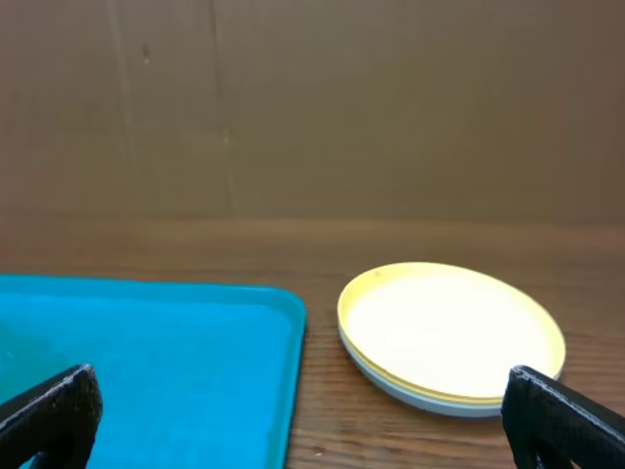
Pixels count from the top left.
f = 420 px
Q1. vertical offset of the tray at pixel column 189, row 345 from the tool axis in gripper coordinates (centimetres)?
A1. down by 17.9 centimetres

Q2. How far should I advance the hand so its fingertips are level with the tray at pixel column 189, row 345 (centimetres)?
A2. ~23.1 centimetres

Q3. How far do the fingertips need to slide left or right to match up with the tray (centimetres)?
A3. left by 10.1 centimetres

